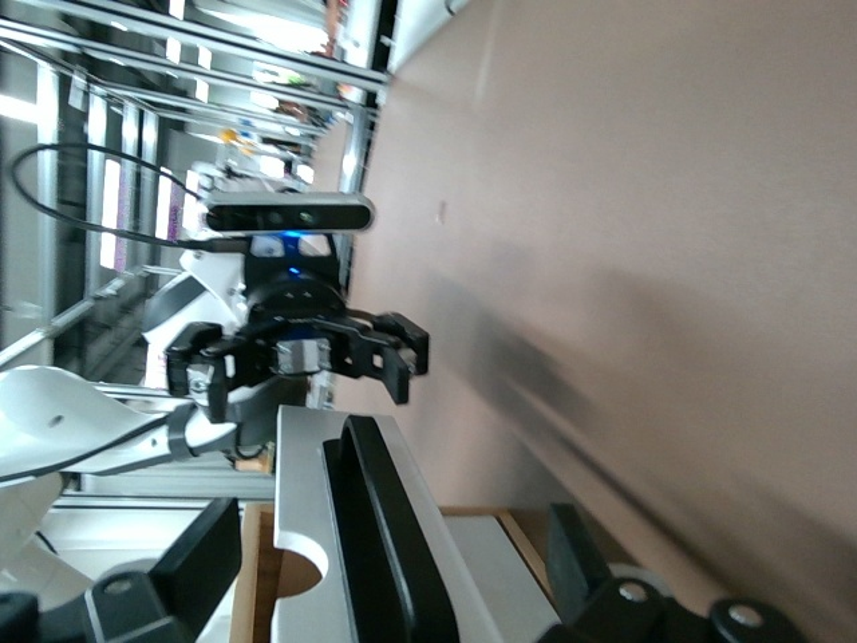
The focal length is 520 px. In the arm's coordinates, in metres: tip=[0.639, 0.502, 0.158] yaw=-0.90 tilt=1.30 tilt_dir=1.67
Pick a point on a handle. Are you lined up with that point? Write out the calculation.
Handle: pixel (390, 536)
Where the gripper would land, going straight down: (769, 515)
Error right in the image ≈ -0.006 m
Error up in the image ≈ -0.006 m
Image right, in the arm's axes = (cos(yaw), sin(yaw)) = (cos(-0.90), sin(-0.90)) = (0.622, -0.783)
Image up, in the arm's axes = (-sin(yaw), cos(yaw)) = (0.783, 0.622)
Move = error right · image right + error up · image up = -0.006 · (0.622, -0.783) + (-0.006) · (0.783, 0.622) = (-0.008, 0.001) m
New position = tip + move = (0.639, 0.502) + (-0.008, 0.001) = (0.631, 0.503) m
Distance to move = √((-0.008)² + 0.001²) = 0.008 m
Lined up (within 0.02 m)? 0.008 < 0.02, so yes
